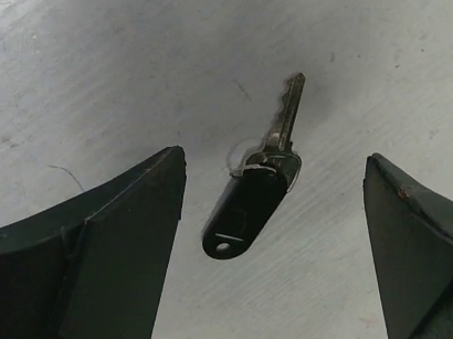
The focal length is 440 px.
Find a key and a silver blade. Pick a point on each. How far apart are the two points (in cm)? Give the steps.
Key: at (261, 182), depth ≈ 17.0 cm
Silver blade: at (278, 137), depth ≈ 17.0 cm
Offset across the image ≈ 1.9 cm
Depth offset = 17.0 − 17.0 = 0.0 cm
Distance = √(offset across the image² + depth offset²) = √(1.9² + 0.0²) = 1.9 cm
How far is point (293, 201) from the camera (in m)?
0.186
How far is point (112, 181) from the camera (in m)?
0.108
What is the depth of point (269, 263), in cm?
19.6
